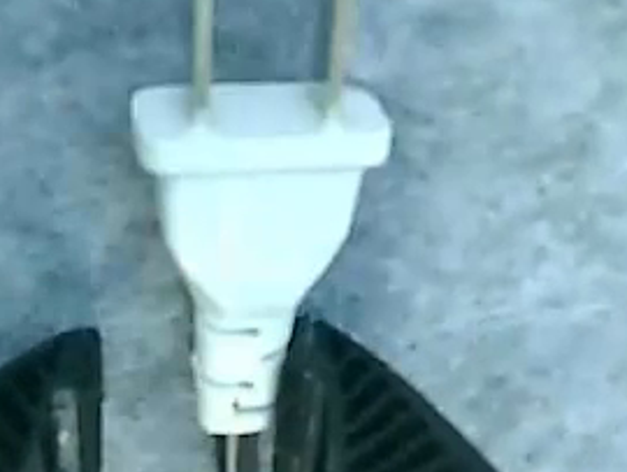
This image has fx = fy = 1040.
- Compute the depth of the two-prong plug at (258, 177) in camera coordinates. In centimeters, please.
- around 9.4 cm
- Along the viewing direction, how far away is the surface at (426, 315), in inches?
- around 4.6 in
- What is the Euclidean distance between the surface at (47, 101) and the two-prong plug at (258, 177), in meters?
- around 0.024 m
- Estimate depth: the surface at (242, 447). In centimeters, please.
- around 11.9 cm
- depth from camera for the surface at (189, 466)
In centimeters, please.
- around 12.2 cm
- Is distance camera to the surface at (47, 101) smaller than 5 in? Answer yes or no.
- yes
